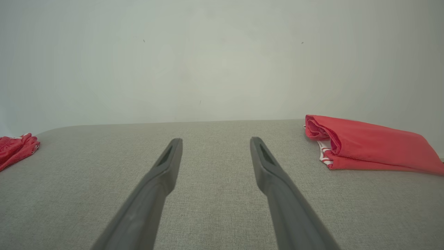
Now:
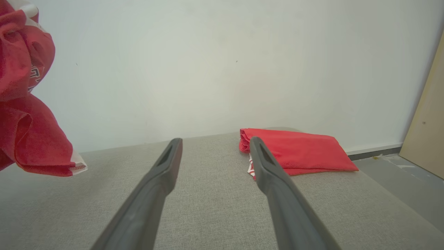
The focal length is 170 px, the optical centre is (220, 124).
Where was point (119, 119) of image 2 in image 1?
[177, 96]
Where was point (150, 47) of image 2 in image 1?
[214, 26]
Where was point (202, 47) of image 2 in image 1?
[266, 27]
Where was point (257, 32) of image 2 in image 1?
[330, 11]
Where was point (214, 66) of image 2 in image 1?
[277, 48]
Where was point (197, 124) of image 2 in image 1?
[249, 108]
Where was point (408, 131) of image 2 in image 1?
out of view
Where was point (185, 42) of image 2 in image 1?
[249, 21]
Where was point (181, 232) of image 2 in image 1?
[257, 206]
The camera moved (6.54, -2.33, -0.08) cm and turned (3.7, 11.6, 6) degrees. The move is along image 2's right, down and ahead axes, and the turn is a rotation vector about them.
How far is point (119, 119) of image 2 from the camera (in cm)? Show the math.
Same point in image 1: (177, 96)
Lens distortion: small
Corrected for the turn = (177, 96) rotated by (-3.7, -11.6, -6) degrees = (136, 112)
Shift in x = 136 − 119 = 17 px
Pixels from centre = 136 − 220 = -84 px
Depth = (focal length × move right − pixels from centre × move ahead) ÷ shift = (170 × 6.54 − (-84) × (-0.08)) ÷ 17 = (1111.8 − 6.72) ÷ 17 = 1105.08 ÷ 17 = 65.0 cm
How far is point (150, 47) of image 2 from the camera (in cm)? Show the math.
Same point in image 1: (214, 26)
Lens distortion: small
Corrected for the turn = (214, 26) rotated by (-3.7, -11.6, -6) degrees = (170, 40)
Shift in x = 170 − 150 = 20 px
Pixels from centre = 170 − 220 = -50 px
Depth = (focal length × move right − pixels from centre × move ahead) ÷ shift = (170 × 6.54 − (-50) × (-0.08)) ÷ 20 = (1111.8 − 4) ÷ 20 = 1107.8 ÷ 20 = 55.4 cm
